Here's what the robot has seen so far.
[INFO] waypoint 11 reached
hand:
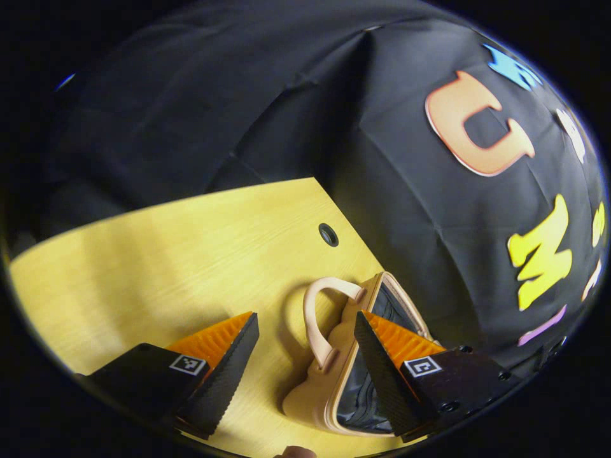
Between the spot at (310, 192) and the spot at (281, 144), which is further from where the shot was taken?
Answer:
The spot at (281, 144), by depth.
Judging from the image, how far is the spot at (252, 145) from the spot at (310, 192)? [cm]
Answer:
approx 25.0 cm
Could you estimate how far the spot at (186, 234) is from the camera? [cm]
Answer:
15.4 cm, roughly.
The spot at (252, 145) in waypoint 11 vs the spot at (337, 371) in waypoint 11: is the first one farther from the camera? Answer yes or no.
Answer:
Yes
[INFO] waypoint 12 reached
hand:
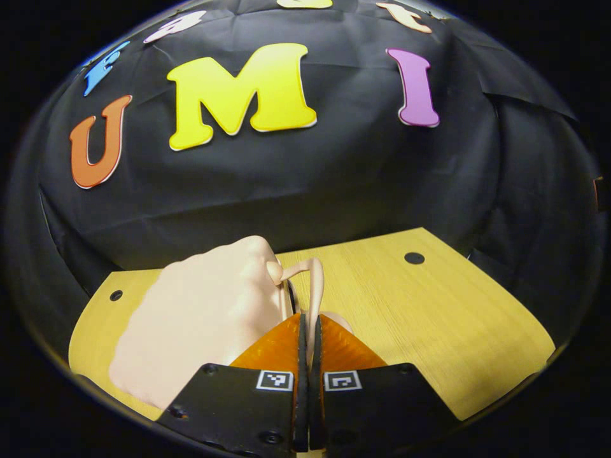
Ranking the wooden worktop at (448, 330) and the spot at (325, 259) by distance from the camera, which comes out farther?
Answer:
The spot at (325, 259) is the farther one.
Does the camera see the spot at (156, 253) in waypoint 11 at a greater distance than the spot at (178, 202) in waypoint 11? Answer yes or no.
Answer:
No
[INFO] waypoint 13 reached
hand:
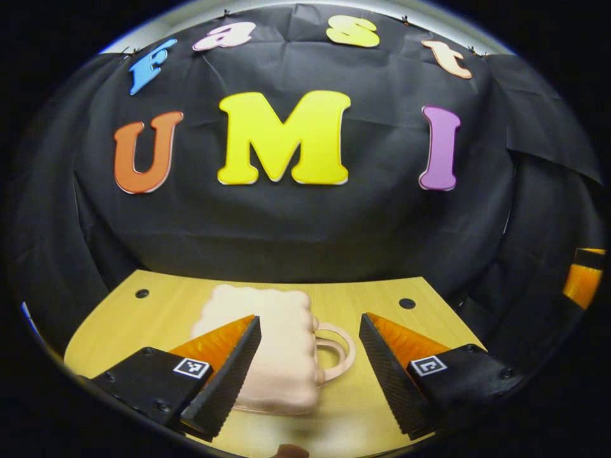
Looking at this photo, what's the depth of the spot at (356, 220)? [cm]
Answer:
53.3 cm from the camera.
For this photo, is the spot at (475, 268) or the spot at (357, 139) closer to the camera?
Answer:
Pretty sure it's the spot at (357, 139).
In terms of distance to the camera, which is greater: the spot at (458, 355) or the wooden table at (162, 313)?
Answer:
Probably the wooden table at (162, 313).
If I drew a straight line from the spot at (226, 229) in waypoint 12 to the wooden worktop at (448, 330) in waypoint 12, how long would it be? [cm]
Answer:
Straight line: 53.7 cm.
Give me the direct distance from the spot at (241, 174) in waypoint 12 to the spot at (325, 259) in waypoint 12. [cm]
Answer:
It's about 29.6 cm.
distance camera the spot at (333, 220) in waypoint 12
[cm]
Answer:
Its depth is about 50.5 cm.
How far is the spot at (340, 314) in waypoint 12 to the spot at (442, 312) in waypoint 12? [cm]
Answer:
About 19.9 cm, straight-line.
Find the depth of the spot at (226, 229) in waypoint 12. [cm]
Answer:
It's roughly 46.9 cm from the lens.
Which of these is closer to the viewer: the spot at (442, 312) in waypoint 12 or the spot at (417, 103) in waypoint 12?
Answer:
The spot at (442, 312) in waypoint 12 sits closer.
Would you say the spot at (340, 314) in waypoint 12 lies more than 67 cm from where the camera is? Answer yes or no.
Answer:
No
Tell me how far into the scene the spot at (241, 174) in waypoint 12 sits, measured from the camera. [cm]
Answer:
The depth is 41.7 cm.
